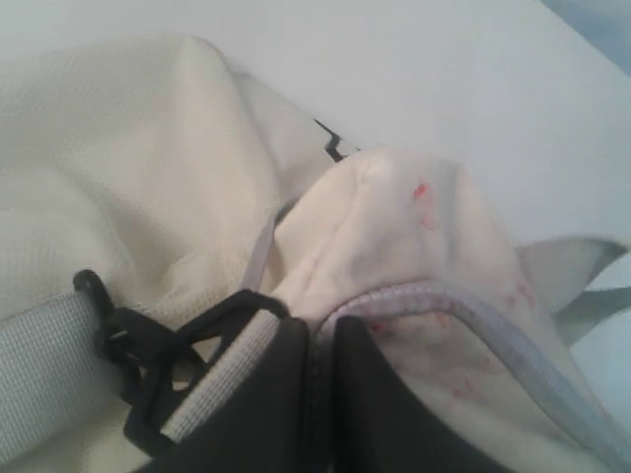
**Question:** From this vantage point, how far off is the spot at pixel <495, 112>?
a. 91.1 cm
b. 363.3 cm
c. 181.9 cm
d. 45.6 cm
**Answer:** d

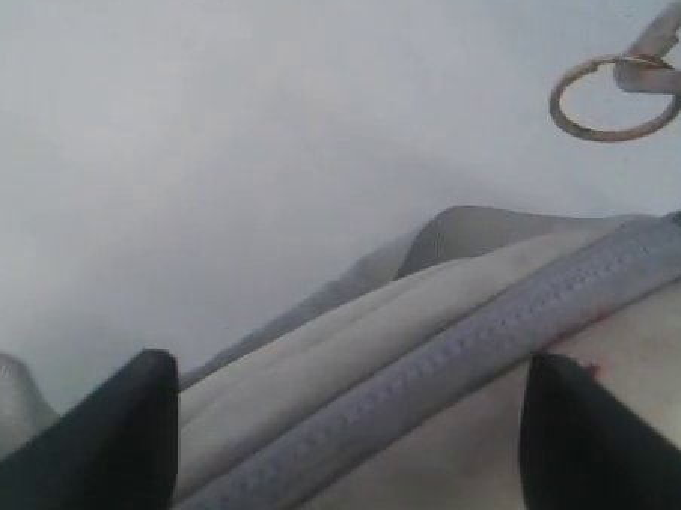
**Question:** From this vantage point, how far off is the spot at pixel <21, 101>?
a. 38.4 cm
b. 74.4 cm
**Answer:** a

